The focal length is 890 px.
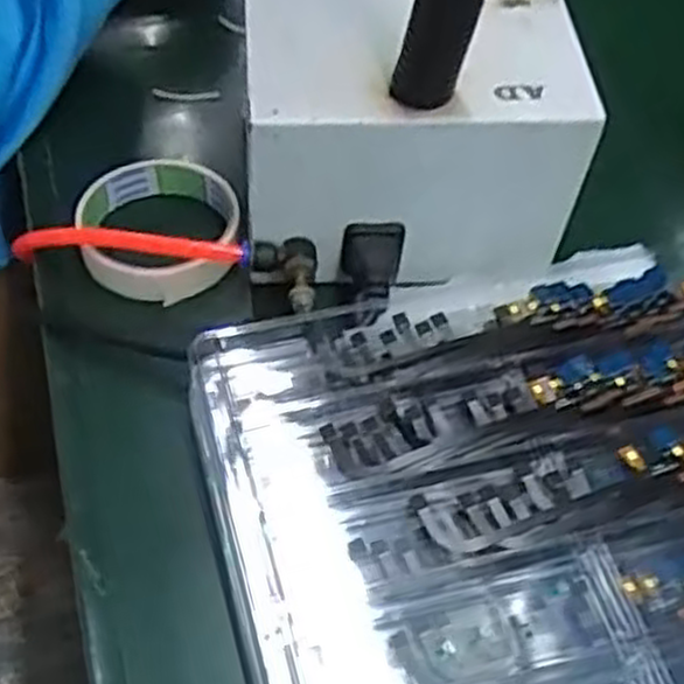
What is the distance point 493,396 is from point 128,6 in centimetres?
41.8

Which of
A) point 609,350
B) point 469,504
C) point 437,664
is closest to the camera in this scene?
point 437,664

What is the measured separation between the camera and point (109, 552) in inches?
14.45

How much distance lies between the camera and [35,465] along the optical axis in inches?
36.18

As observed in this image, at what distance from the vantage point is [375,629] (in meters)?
0.335

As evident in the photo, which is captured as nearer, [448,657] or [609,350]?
[448,657]

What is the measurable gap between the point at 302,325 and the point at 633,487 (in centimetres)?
15.4

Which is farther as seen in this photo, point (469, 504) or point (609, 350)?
point (609, 350)

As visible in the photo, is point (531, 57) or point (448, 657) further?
point (531, 57)

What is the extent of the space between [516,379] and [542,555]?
81mm

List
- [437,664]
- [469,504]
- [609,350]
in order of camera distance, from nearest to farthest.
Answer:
[437,664] → [469,504] → [609,350]

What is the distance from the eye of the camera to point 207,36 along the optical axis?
0.622 metres

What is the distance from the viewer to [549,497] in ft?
1.190

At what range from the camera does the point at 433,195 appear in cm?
43.6

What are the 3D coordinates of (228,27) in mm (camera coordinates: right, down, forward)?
(-79, -209, 620)

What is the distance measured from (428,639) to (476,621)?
0.063 feet

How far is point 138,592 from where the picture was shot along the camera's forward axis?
361 millimetres

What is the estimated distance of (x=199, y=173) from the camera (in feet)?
1.653

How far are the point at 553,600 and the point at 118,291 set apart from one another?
0.264 m

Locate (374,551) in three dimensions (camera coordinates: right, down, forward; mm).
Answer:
(12, 85, 355)

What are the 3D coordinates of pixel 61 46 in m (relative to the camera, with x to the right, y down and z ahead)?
(-0.159, -0.165, 0.509)

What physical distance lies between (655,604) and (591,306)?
0.138 metres

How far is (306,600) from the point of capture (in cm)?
34.1
